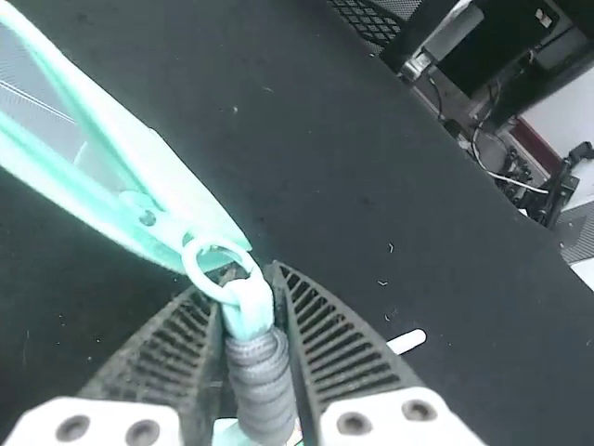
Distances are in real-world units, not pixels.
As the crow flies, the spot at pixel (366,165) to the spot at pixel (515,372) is 8.9in.
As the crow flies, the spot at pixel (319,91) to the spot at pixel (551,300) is 12.2in.
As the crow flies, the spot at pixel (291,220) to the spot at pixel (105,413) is 10.9in.
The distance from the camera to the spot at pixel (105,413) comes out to 2.9in.
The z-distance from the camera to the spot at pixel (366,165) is 15.6in.
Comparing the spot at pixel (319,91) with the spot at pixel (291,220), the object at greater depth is the spot at pixel (319,91).
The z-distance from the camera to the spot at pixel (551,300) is 16.4in.
